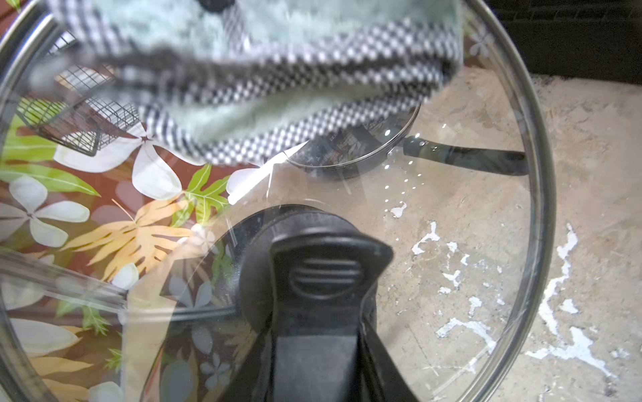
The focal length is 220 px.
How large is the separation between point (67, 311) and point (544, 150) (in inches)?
30.34

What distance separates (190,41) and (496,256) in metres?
0.391

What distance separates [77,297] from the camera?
1.613 ft

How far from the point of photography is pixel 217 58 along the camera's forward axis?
0.062 metres

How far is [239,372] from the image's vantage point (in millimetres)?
64

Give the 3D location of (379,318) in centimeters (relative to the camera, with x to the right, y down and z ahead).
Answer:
(8.6, 16.1, 31.9)

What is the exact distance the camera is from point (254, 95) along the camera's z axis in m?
0.071

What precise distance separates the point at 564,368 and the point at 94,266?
821mm

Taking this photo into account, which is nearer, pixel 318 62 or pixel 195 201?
pixel 318 62

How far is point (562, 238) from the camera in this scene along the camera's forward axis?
29.3 centimetres

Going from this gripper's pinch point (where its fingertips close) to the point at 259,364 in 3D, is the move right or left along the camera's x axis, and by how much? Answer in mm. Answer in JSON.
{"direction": "left", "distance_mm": 18}

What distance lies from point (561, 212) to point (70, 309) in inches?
35.46

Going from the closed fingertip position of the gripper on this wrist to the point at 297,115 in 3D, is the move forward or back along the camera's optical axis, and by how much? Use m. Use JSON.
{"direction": "back", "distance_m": 0.017}

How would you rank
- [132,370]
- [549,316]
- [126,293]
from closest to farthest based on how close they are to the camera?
[549,316] → [132,370] → [126,293]

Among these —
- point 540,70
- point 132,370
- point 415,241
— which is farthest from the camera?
point 540,70

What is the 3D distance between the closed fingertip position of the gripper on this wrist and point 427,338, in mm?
265

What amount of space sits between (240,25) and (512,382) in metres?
0.371

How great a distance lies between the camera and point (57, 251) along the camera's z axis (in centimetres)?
46.0

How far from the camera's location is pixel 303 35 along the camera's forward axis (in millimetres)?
61

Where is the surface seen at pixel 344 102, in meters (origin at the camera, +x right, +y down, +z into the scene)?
(0.009, -0.031, 0.078)

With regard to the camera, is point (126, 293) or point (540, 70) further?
point (126, 293)

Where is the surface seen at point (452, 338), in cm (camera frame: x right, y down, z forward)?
(16.6, 16.4, 27.8)

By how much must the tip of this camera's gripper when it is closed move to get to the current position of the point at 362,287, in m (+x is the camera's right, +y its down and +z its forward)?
(0.014, -0.024, -0.025)

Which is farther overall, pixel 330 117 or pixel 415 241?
pixel 415 241

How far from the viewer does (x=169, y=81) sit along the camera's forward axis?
61 mm

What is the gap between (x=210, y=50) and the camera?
0.203 ft

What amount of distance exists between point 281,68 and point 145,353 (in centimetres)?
57.9
